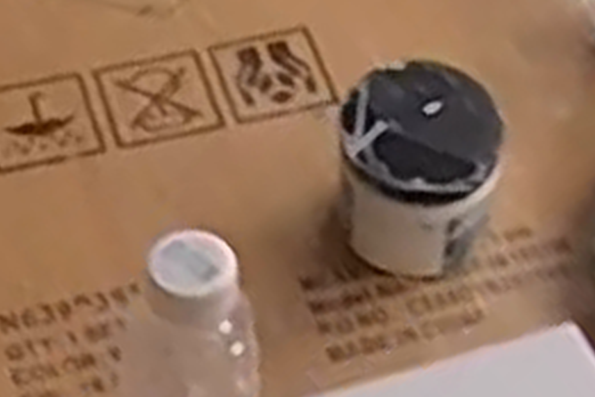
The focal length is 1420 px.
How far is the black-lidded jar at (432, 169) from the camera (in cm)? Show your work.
Endpoints: (420, 60), (420, 280)
True span ≈ 11.6 cm
Apparent span = 280 - 60 = 220 px
Depth = focal length × true span / apparent span = 1420 × 11.6 / 220 = 74.9 cm
